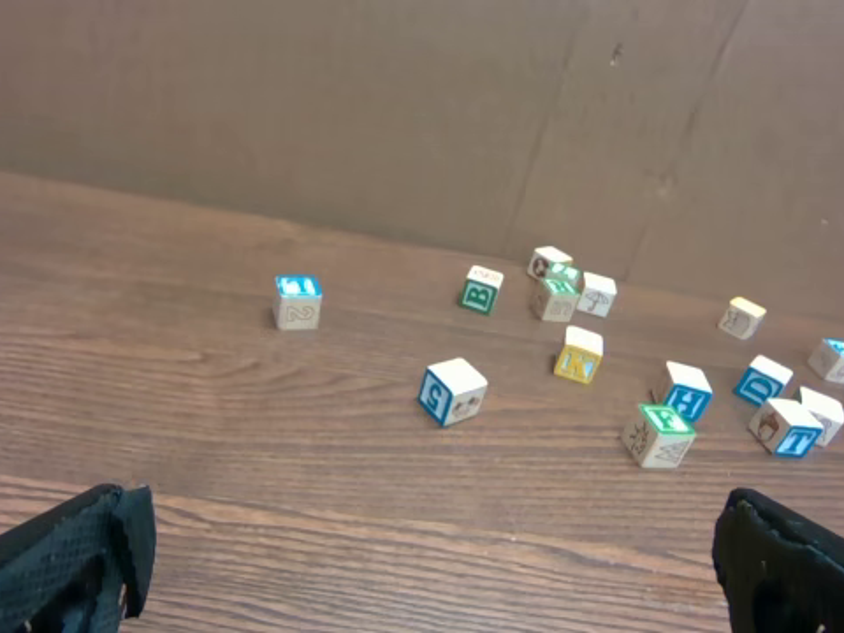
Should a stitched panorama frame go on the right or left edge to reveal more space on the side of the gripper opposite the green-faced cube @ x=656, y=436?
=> Left
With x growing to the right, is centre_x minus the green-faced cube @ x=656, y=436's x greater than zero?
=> No
